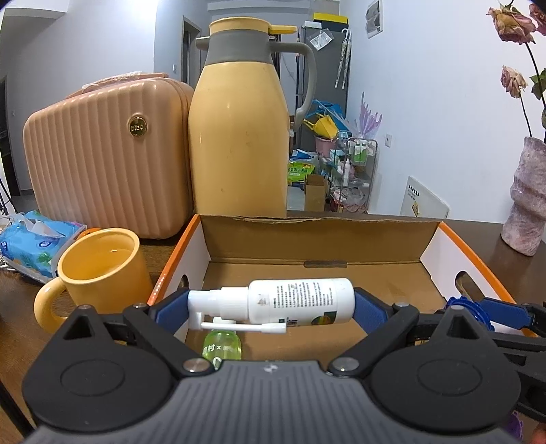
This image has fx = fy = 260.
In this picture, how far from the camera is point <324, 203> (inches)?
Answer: 79.8 in, roughly.
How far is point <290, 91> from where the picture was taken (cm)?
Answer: 364.3 cm or so.
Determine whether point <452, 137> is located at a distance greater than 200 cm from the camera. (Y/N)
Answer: N
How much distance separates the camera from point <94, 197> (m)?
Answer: 0.309 m from the camera.
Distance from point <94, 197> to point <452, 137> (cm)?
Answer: About 125.5 cm, straight-line.
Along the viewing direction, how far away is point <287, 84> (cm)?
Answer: Around 370.0 cm.
